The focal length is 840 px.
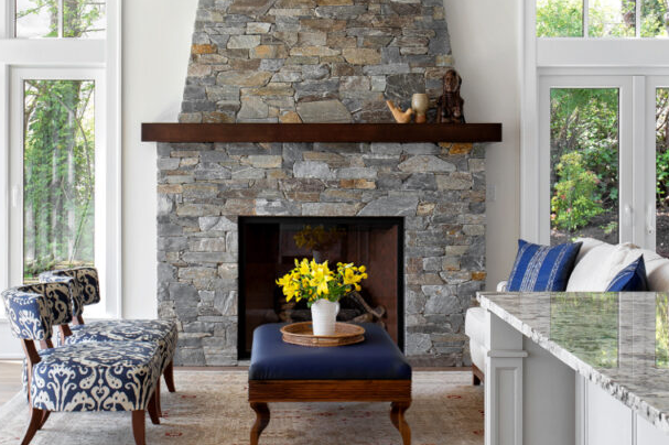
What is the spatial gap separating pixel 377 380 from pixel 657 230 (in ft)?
10.2

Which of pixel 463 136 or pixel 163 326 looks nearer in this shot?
pixel 163 326

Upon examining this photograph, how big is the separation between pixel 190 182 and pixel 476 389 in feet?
7.76

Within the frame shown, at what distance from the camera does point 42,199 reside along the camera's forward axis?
6.05 m

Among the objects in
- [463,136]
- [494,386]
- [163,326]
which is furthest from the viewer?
[463,136]

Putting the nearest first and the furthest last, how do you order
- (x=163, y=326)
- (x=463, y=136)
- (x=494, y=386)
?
1. (x=494, y=386)
2. (x=163, y=326)
3. (x=463, y=136)

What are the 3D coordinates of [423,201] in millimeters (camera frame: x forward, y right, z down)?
(5756, 615, -148)

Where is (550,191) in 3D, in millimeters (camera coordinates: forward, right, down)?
(5926, 1534, -223)

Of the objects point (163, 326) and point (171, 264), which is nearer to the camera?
point (163, 326)

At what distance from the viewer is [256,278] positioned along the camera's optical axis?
234 inches

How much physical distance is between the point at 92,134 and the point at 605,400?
465 cm

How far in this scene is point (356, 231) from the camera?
594 centimetres

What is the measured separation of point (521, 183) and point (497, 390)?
3499mm

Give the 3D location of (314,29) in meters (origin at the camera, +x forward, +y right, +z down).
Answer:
(5.77, -0.14, -1.34)

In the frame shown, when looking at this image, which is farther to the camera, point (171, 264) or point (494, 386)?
point (171, 264)

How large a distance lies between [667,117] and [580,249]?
6.29 feet

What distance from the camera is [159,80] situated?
5.91 metres

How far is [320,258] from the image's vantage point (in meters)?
6.00

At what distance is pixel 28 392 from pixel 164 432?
686 millimetres

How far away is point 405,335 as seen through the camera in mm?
5784

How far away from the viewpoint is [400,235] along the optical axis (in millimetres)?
5847

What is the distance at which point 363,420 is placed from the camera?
438 centimetres

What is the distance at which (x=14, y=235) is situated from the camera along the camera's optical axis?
6010 mm
